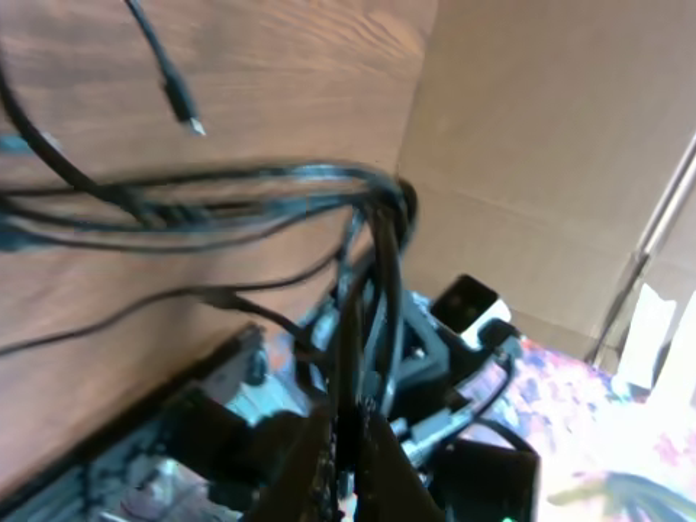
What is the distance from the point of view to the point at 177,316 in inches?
17.24

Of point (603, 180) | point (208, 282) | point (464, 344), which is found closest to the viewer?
point (464, 344)

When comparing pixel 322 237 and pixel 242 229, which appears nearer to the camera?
pixel 242 229

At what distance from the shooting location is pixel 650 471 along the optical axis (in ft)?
2.768

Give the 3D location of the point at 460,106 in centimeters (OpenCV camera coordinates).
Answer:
(18.6, -25.6, 77.7)

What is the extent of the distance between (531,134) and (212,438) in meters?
0.638

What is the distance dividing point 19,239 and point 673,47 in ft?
2.560

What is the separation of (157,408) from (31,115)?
0.899ft

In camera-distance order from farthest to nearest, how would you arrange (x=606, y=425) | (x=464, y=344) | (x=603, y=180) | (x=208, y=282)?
1. (x=606, y=425)
2. (x=603, y=180)
3. (x=208, y=282)
4. (x=464, y=344)

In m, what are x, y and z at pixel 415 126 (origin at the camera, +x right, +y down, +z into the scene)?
(0.118, -0.233, 0.820)

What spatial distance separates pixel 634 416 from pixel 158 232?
857 mm

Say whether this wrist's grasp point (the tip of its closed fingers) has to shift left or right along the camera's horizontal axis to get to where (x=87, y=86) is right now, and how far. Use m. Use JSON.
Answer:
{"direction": "left", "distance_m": 0.152}

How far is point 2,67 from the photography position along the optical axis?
0.231 m

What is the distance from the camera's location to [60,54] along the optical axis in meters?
0.253

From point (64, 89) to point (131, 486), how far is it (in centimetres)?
33.6

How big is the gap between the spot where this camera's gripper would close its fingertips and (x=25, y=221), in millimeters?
262

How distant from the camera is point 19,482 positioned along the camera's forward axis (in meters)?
0.341

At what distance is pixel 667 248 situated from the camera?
71.3cm

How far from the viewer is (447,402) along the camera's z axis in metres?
0.282

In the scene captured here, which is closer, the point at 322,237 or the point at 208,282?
the point at 208,282

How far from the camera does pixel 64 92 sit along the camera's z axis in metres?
0.263

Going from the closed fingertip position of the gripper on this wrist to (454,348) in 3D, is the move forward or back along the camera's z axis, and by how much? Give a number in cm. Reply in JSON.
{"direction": "forward", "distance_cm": 22.9}

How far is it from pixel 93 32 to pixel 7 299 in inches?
6.42

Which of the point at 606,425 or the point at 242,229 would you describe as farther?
the point at 606,425

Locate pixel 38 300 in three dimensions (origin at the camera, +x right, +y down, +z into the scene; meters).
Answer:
(-0.196, 0.025, 0.298)

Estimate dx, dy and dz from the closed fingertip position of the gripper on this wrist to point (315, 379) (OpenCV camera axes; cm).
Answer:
(-2.3, 5.0, 23.8)

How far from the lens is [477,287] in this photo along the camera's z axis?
33.1 centimetres
